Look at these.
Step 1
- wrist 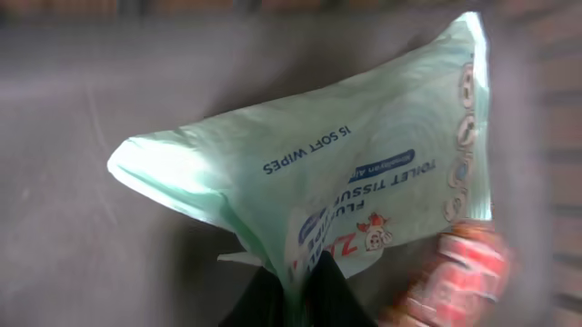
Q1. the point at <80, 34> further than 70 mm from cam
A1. Yes.

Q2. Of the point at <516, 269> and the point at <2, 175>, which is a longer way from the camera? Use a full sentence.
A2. As for the point at <516, 269> and the point at <2, 175>, the farther away is the point at <516, 269>.

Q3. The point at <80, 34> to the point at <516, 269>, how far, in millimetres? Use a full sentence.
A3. The Euclidean distance from the point at <80, 34> to the point at <516, 269> measures 278 mm.

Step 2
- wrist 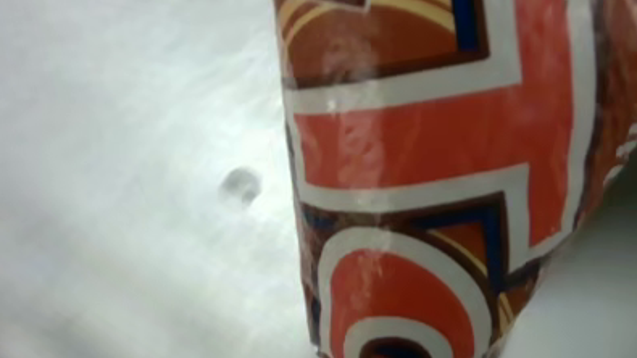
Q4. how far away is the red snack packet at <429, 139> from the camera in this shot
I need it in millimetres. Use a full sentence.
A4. The estimated depth of the red snack packet at <429, 139> from the camera is 52 mm.

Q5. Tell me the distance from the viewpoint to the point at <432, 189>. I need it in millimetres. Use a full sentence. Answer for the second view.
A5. The distance from the camera to the point at <432, 189> comes out to 54 mm.

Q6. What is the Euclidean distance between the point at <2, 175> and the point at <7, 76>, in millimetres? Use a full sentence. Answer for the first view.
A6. The segment joining the point at <2, 175> and the point at <7, 76> has a length of 33 mm.

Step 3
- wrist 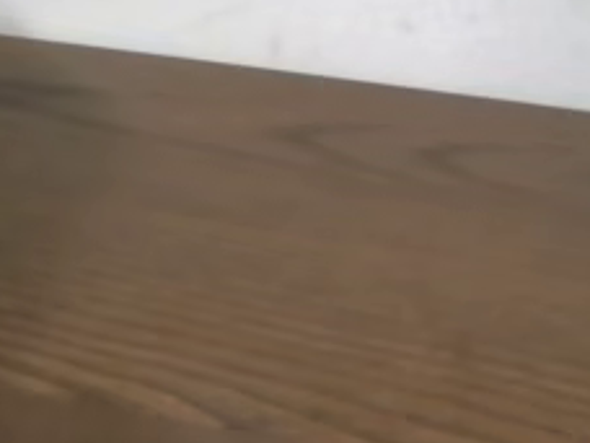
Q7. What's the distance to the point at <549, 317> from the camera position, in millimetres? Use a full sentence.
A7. The camera is separated from the point at <549, 317> by 414 mm.

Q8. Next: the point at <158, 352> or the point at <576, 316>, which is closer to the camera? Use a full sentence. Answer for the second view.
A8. Of the two, the point at <158, 352> and the point at <576, 316>, the one nearest the camera is the point at <576, 316>.

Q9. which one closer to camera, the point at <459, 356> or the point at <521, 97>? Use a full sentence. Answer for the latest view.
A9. Of the point at <521, 97> and the point at <459, 356>, the one nearer the lens is the point at <459, 356>.

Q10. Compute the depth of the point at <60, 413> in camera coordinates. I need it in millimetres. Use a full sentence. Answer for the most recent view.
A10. The distance between the lens and the point at <60, 413> is 314 mm.

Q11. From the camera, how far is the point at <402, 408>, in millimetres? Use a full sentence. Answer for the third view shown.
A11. Along the camera's viewing axis, the point at <402, 408> is 349 mm out.

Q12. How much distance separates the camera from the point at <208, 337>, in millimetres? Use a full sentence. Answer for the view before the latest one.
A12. The point at <208, 337> appears at a camera distance of 130 mm.

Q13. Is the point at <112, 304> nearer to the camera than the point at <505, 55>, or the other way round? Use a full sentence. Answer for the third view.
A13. Checking the point at <505, 55> against the point at <112, 304>, the one with less depth is the point at <112, 304>.

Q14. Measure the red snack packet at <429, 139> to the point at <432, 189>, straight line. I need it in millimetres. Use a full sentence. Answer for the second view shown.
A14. As the crow flies, the red snack packet at <429, 139> to the point at <432, 189> is 5 mm.

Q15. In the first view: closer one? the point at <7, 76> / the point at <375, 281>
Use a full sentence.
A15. From the camera's viewpoint, the closer of the point at <7, 76> and the point at <375, 281> is the point at <7, 76>.

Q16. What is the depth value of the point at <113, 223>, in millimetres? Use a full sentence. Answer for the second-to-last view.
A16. By my estimate, the point at <113, 223> is 116 mm from the camera.

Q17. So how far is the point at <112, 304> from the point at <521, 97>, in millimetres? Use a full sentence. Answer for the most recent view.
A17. The real-world distance between the point at <112, 304> and the point at <521, 97> is approximately 367 mm.

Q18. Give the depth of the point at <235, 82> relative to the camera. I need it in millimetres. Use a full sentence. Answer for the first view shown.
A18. By my estimate, the point at <235, 82> is 127 mm from the camera.

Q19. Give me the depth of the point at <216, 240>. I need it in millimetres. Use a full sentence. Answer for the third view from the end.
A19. The image puts the point at <216, 240> at a depth of 125 mm.

